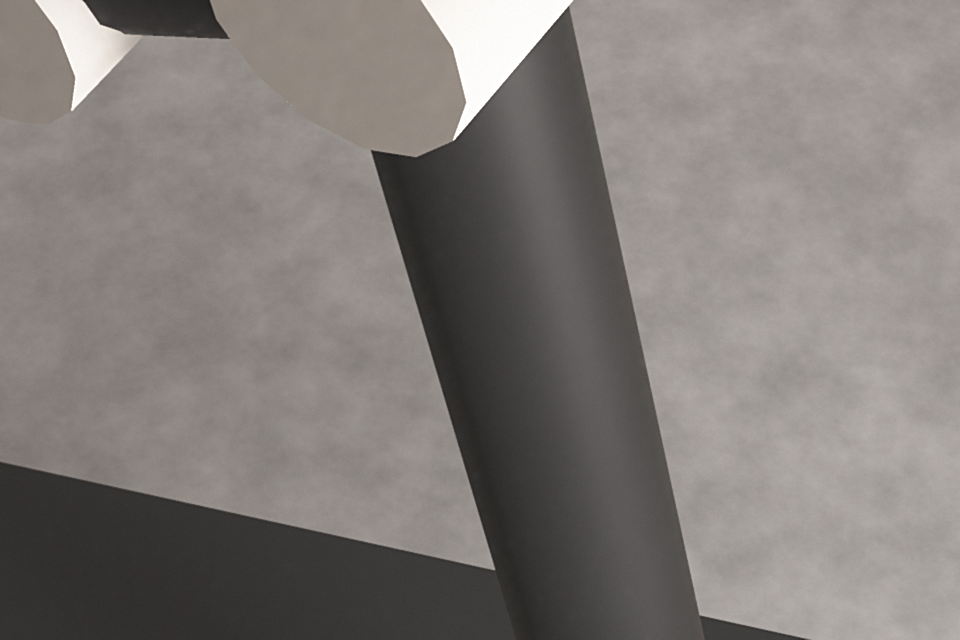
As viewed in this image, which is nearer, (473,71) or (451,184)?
(473,71)

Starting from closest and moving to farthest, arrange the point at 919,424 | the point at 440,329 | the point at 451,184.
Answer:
the point at 451,184
the point at 440,329
the point at 919,424

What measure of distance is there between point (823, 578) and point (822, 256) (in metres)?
0.34

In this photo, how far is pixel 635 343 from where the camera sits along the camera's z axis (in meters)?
0.80

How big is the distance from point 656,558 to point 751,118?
1.82m

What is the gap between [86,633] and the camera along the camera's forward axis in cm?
127.3

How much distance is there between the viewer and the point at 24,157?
2613mm

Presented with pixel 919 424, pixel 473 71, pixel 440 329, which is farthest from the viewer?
pixel 919 424

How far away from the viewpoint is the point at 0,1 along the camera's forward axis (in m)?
0.76

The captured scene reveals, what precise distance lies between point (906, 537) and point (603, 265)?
1.66 meters

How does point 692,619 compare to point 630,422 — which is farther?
point 692,619

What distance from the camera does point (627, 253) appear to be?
8.359 feet

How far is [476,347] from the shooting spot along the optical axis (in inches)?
30.11

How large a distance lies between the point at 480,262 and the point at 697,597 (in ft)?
5.35

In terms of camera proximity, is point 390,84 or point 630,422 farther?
point 630,422

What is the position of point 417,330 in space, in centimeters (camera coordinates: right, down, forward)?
(-5.6, 0.9, 249.7)

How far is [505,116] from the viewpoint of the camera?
0.70m

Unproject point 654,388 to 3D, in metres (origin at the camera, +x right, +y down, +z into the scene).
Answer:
(0.153, 0.060, 2.461)

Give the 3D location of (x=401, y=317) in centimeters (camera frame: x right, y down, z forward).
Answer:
(-7.0, -0.2, 250.6)

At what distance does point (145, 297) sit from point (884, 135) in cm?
70.4

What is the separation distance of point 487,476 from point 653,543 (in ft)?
0.20

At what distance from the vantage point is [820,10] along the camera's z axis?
272.1cm

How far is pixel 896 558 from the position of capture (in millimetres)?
2360
